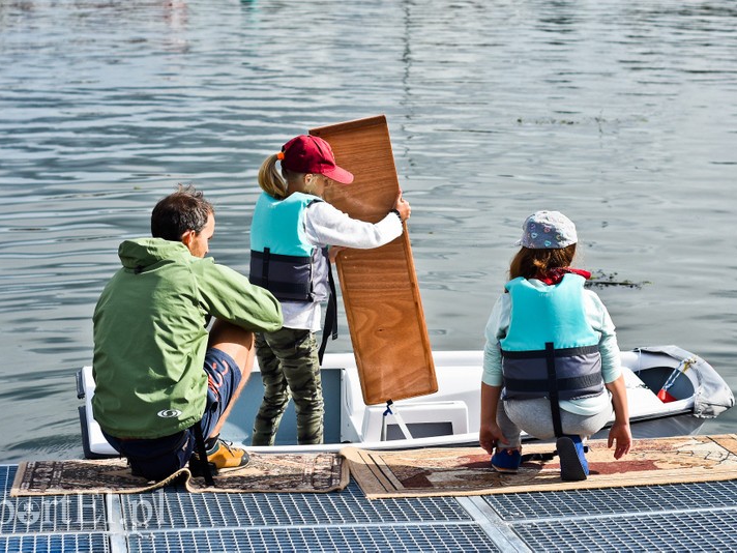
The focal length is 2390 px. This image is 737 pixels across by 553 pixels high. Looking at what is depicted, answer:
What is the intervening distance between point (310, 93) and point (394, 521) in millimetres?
44660

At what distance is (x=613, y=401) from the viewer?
11.6 metres

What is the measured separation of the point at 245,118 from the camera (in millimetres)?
47166

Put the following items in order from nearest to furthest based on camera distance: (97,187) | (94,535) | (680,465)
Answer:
(94,535), (680,465), (97,187)

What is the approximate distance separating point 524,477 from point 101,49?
61221 mm

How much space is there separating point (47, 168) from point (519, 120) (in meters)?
14.0

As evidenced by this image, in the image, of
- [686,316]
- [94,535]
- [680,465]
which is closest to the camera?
[94,535]

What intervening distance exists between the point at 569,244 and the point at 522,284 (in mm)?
333

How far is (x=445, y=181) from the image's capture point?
120ft

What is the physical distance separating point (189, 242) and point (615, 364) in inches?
84.5

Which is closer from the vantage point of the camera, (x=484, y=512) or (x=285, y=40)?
(x=484, y=512)

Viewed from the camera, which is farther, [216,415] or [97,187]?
[97,187]

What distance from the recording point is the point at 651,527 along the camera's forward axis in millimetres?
10729

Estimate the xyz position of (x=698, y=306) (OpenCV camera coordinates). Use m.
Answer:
(3.51, 0.31, 25.42)

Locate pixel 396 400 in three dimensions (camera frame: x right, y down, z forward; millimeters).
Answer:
(171, 745, 14382)

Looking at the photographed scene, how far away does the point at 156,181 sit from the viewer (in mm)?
35356

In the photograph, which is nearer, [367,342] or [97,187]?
[367,342]

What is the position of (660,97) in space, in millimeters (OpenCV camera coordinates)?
(6736, -4113, 54974)

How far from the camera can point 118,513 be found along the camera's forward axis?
10.6 metres

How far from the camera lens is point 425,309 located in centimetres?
2464

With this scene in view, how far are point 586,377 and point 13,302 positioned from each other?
13.6 m

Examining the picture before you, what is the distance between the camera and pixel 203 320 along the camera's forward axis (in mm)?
10917

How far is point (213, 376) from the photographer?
443 inches
